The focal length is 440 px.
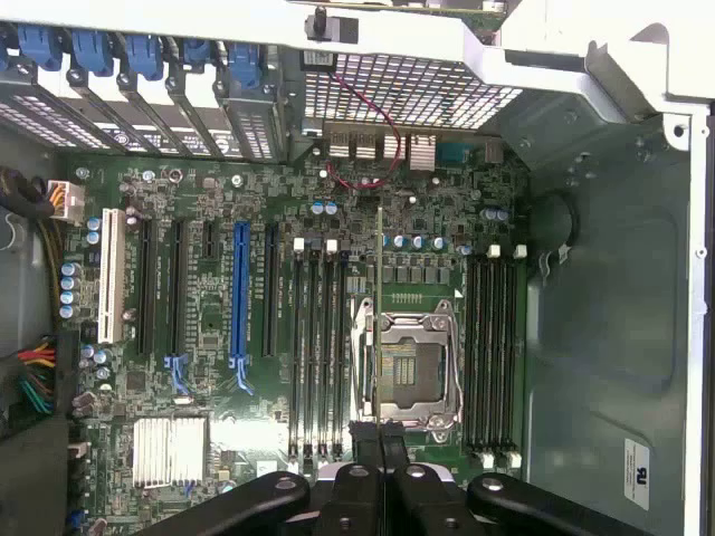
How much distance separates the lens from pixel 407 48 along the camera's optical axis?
0.163m

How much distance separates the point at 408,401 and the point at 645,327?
15.7 cm

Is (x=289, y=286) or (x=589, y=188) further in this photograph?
(x=289, y=286)

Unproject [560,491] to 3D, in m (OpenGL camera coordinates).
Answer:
(0.131, -0.140, -0.279)

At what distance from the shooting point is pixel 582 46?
189 mm

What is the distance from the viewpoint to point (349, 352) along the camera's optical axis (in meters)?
0.308

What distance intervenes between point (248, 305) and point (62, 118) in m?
0.150

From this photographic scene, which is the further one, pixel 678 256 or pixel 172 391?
pixel 172 391

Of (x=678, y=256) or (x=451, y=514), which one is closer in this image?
(x=451, y=514)

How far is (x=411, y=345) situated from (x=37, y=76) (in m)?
0.255

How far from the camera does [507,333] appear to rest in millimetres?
321

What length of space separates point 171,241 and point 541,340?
265mm

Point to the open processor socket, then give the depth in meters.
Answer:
(409, 369), 0.312 meters

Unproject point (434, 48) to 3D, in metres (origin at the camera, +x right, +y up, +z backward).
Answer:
(0.029, 0.085, -0.164)

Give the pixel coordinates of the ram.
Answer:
(380, 303)

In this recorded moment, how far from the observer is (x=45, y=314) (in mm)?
278

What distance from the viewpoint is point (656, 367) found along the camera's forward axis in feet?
0.674

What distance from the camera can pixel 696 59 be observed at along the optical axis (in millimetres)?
178

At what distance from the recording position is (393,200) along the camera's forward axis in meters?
0.315
